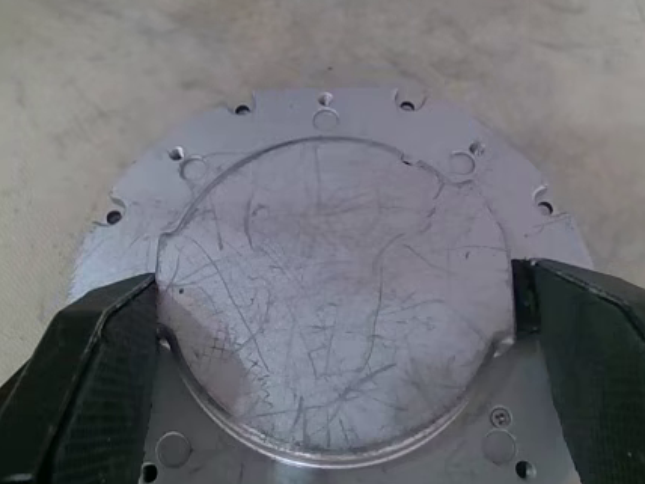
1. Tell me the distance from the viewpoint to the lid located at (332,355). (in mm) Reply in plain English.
96 mm, roughly.
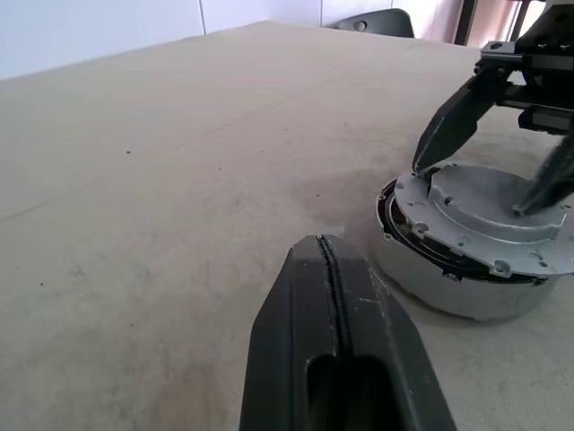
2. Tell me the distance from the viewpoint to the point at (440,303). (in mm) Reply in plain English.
165 mm, roughly.
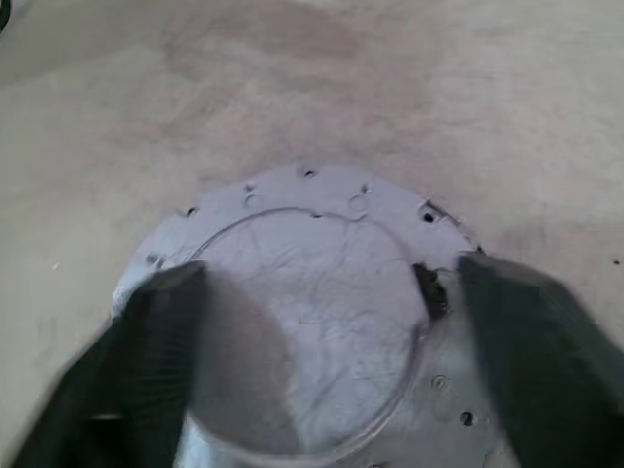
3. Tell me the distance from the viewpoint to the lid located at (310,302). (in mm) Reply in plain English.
99 mm, roughly.
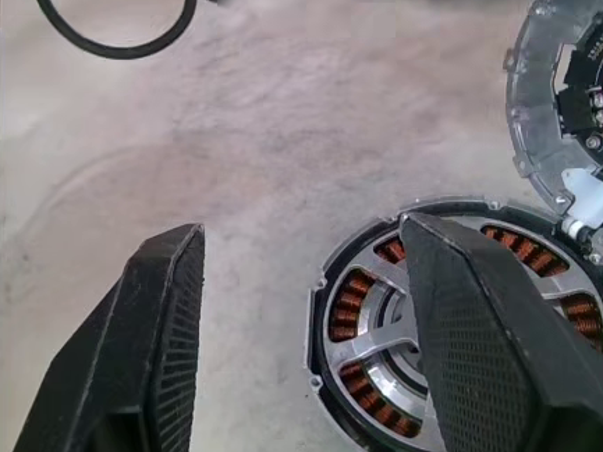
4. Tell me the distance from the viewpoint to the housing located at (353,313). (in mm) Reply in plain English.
189 mm, roughly.
